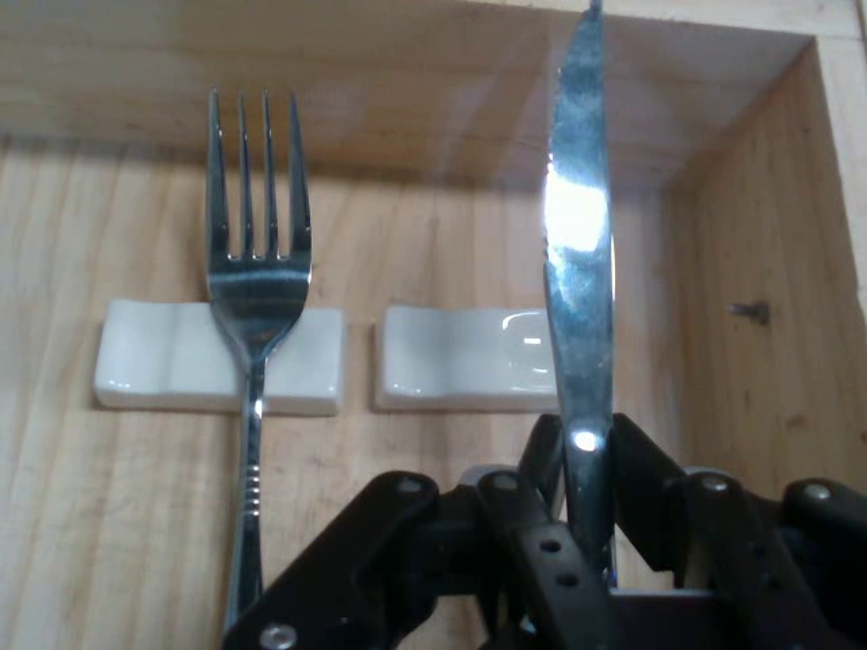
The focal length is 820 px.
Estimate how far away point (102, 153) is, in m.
0.297
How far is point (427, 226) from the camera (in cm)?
30.1
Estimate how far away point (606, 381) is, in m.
0.178
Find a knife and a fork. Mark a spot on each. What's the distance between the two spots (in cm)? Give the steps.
Knife: at (579, 283), depth ≈ 18.1 cm
Fork: at (258, 291), depth ≈ 25.7 cm
Offset in the image plane ≈ 8.7 cm
Depth offset = 25.7 - 18.1 = 7.6 cm
Distance = √(offset in the image plane² + depth offset²) = √(8.7² + 7.6²) = 11.6 cm
